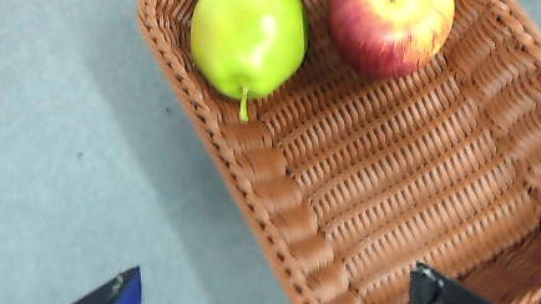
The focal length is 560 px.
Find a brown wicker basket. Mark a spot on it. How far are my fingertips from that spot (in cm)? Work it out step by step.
Where the fingertips would meet: pixel (277, 284), depth ≈ 13.3 cm
Brown wicker basket: pixel (483, 166), depth ≈ 36.4 cm
Forward = object depth − fingertip depth = 36.4 − 13.3 = 23.1 cm
Right of the fingertips ≈ 13.2 cm
Down from the fingertips ≈ -2.9 cm
Straight-line distance = √(forward² + right² + down²) = √(23.1² + 13.2² + (-2.9)²) = 26.8 cm
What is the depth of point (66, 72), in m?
0.437
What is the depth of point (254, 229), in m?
0.324
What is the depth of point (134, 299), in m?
0.101
